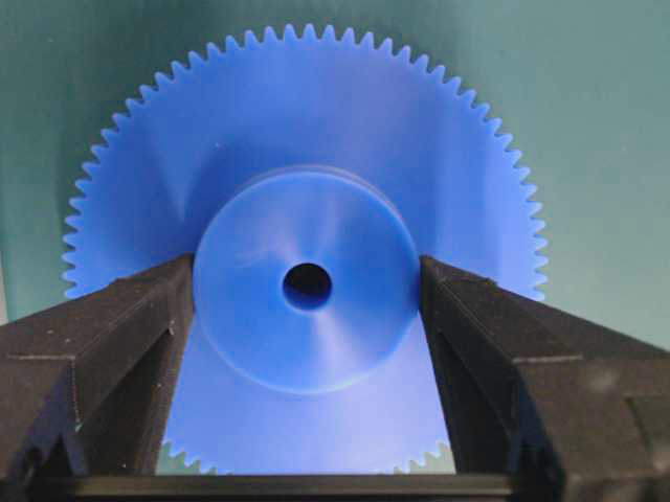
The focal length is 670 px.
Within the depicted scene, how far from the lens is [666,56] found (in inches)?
7.03

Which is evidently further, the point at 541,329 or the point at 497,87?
the point at 497,87

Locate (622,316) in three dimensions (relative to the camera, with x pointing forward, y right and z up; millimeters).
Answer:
(190, 86, -20)

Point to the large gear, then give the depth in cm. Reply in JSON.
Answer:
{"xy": [305, 136], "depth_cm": 16.2}

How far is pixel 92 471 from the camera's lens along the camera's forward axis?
11.8cm

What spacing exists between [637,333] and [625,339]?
97mm

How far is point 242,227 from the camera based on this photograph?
0.154m

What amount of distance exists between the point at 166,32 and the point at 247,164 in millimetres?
43

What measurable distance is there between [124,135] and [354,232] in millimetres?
61

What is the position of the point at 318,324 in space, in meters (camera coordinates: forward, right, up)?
(0.161, -0.001, -0.019)

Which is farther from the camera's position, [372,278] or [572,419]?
[372,278]

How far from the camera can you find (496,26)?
175mm

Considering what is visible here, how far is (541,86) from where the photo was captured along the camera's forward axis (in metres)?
0.178

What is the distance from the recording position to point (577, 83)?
179mm

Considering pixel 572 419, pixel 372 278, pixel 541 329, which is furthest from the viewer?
pixel 372 278

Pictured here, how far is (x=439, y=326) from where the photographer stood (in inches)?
5.77

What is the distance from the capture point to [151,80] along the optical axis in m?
0.175
